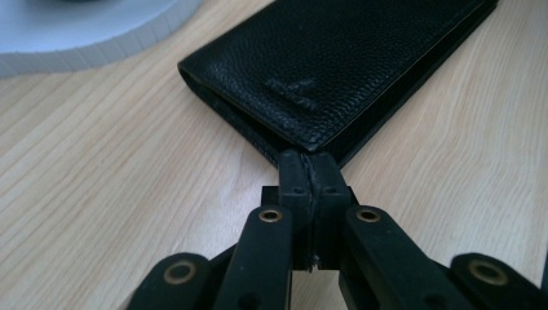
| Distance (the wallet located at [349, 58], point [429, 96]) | 5.6 centimeters |
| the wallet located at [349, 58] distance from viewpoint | 13.0 centimeters |
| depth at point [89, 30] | 15.6 centimeters |
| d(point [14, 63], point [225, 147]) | 12.7 centimeters |
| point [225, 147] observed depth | 13.9 centimeters |
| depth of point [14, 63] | 15.3 centimeters |
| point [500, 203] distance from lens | 12.7 centimeters |
